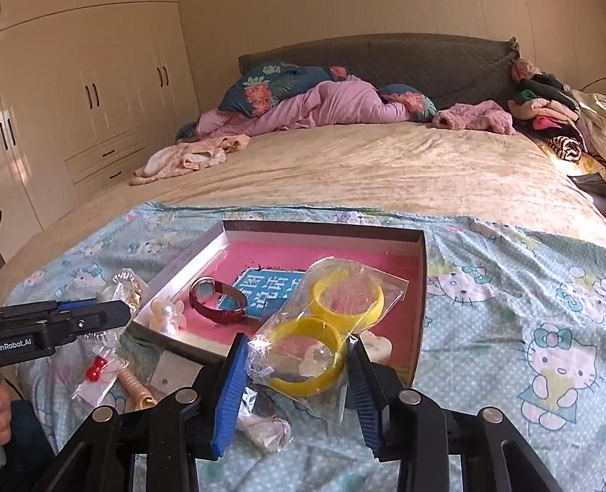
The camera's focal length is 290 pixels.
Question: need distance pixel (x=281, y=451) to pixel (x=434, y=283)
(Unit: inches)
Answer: approx. 9.4 in

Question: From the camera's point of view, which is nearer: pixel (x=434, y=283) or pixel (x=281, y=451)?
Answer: pixel (x=281, y=451)

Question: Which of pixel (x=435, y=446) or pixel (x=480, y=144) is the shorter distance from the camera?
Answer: pixel (x=435, y=446)

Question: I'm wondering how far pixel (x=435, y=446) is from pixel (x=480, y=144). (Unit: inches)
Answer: approx. 43.8 in

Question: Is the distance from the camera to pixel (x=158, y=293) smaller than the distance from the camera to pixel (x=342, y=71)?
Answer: yes

